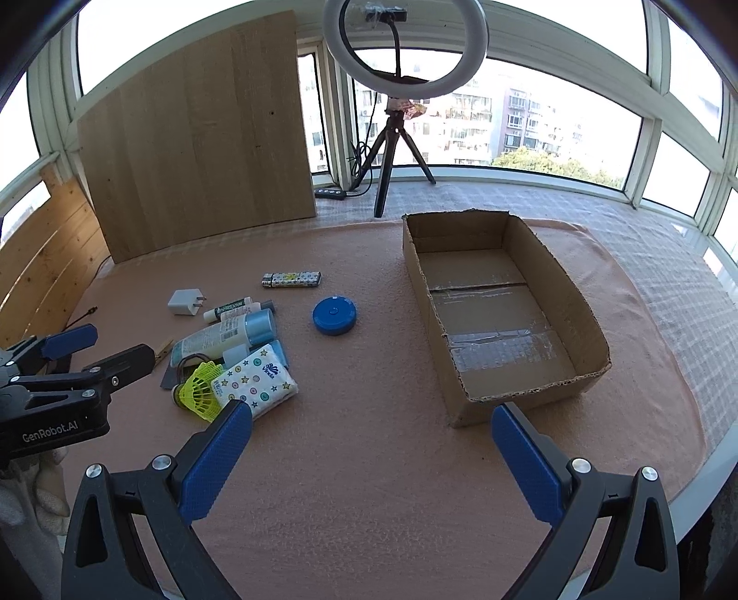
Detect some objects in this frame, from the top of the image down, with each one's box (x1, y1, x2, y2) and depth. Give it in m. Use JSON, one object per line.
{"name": "black tripod", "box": [351, 110, 436, 218], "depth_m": 0.425}
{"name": "black power strip", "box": [314, 188, 347, 200], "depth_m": 0.533}
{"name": "cardboard box", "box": [403, 210, 611, 427], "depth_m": 0.306}
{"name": "patterned lighter", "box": [262, 271, 321, 288], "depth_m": 0.363}
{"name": "white power adapter", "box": [167, 289, 206, 316], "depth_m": 0.339}
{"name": "blue round lid", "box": [313, 296, 357, 336], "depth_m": 0.317}
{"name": "small white tube", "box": [220, 300, 275, 321], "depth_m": 0.327}
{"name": "blue round lid", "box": [241, 308, 277, 347], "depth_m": 0.298}
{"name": "patterned tissue pack", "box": [211, 345, 298, 420], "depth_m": 0.249}
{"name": "yellow shuttlecock", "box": [173, 361, 224, 422], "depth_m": 0.230}

